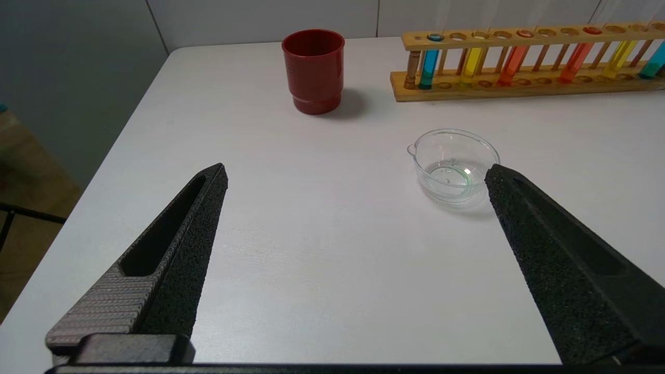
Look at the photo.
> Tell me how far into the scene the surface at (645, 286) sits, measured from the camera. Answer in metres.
0.071 metres.
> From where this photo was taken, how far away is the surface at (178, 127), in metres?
0.462 metres.
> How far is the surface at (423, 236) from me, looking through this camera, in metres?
0.332 metres.
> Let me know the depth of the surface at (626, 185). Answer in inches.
14.4 inches.
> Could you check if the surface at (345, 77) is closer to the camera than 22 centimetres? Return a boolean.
False
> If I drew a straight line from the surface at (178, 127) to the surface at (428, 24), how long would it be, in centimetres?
48.1 centimetres.
